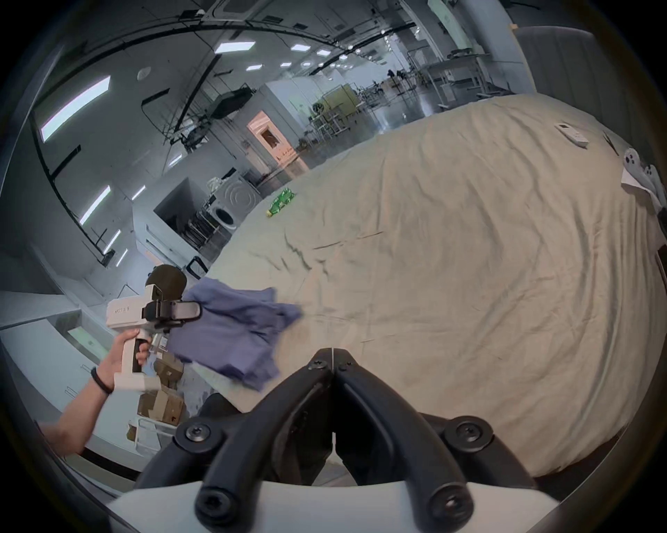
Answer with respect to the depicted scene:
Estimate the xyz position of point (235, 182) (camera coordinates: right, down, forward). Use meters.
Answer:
(-1.452, -1.254, 2.516)

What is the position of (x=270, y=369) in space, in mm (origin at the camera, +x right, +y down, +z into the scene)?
(-108, 176, 297)

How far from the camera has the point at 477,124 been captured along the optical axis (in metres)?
0.410

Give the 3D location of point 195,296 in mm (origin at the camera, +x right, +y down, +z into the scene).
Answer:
(-275, 60, 328)

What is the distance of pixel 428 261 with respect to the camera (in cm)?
26.9

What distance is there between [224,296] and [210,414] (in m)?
0.262

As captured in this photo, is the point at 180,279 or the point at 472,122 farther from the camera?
the point at 180,279

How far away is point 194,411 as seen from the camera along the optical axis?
1.036 metres

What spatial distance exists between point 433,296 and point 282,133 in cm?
802.0

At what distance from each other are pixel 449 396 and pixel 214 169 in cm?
876.3

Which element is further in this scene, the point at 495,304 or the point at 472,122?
the point at 472,122

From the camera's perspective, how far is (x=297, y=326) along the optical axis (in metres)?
0.339

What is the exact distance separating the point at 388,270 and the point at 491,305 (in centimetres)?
16.2

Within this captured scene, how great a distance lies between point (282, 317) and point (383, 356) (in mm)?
207

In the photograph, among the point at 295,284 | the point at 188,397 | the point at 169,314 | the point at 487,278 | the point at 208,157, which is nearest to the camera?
the point at 487,278

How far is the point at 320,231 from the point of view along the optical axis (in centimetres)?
50.2

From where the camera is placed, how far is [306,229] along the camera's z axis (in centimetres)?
56.3

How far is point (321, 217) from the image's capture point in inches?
21.70

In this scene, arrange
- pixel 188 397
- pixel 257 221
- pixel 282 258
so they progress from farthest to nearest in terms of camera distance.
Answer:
pixel 188 397, pixel 257 221, pixel 282 258

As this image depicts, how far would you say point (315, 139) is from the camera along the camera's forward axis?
554.5cm

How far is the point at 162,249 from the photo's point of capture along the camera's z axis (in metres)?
5.209

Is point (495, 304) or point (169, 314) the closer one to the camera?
point (495, 304)

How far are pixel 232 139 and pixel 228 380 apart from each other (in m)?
8.737
